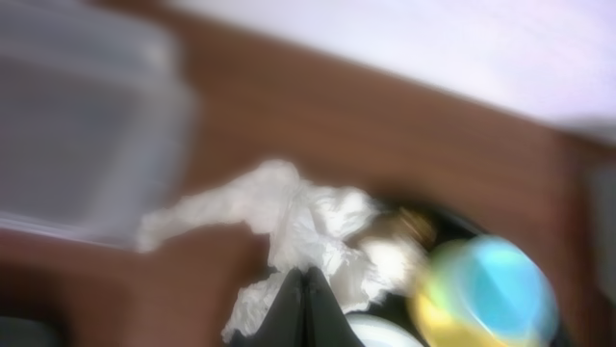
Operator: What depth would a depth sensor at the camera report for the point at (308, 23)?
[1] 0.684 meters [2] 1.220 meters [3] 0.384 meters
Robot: [3] 0.384 meters
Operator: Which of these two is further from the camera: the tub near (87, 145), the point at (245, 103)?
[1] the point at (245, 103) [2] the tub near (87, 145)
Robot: [1] the point at (245, 103)
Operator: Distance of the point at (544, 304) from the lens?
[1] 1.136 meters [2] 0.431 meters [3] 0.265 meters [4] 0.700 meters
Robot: [3] 0.265 meters
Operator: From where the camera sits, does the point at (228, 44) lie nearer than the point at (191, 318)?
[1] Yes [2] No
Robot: [2] No
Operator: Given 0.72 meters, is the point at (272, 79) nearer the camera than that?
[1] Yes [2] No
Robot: [1] Yes
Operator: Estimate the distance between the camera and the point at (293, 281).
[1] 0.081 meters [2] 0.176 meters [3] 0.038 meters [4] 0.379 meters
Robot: [1] 0.081 meters
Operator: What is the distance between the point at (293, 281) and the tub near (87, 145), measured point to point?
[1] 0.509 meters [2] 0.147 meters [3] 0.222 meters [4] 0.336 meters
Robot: [4] 0.336 meters
